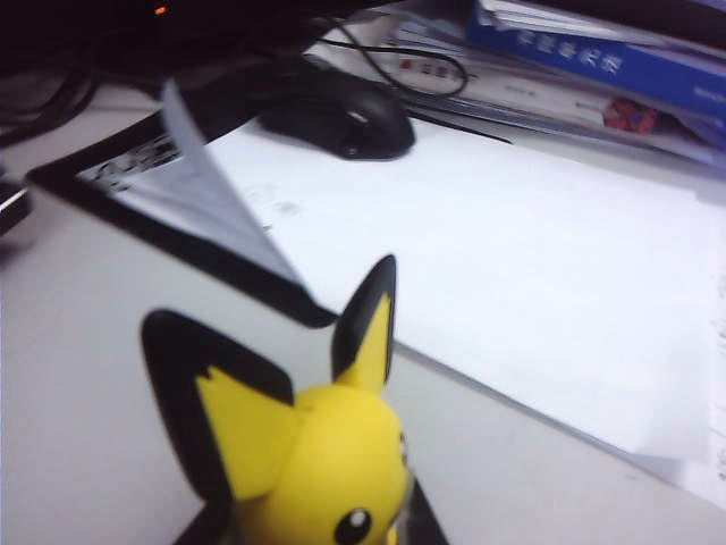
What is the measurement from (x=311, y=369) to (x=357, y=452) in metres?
0.113

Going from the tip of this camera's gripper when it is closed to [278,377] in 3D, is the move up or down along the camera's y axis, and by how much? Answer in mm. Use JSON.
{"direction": "up", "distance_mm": 23}

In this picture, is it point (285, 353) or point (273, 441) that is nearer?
point (273, 441)

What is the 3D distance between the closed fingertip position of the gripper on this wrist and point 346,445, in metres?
0.020

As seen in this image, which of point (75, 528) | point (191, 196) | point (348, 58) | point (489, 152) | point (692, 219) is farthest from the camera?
point (348, 58)

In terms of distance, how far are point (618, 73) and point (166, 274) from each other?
0.322 m

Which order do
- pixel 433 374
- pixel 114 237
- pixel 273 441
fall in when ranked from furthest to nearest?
pixel 114 237
pixel 433 374
pixel 273 441

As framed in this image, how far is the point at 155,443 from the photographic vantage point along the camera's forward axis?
161mm

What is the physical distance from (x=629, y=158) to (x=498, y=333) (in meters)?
0.232

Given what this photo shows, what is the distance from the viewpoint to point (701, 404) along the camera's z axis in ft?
0.636

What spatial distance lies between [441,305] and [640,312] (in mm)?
91

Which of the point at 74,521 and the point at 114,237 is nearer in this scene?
the point at 74,521

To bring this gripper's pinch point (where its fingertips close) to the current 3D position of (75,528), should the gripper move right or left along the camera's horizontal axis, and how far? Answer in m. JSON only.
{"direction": "left", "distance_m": 0.071}

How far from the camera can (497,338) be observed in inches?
8.30

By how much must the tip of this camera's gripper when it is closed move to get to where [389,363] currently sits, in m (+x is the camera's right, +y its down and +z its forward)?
(0.013, -0.019, 0.012)

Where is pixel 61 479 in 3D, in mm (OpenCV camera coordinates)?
(-90, 59, 149)

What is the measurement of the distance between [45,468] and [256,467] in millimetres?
117

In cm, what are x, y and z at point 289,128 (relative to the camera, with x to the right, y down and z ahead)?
(-5.4, -9.5, 33.8)

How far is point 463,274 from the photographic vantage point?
0.799 ft

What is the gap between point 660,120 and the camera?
1.258ft

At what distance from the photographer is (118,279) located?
0.717 feet

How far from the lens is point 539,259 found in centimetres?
25.9

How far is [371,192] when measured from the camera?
297mm

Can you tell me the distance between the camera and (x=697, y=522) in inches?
6.15

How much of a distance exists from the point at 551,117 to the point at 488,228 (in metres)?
0.168

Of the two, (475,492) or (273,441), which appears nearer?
(273,441)

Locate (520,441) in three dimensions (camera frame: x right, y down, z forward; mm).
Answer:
(50, 56, 174)
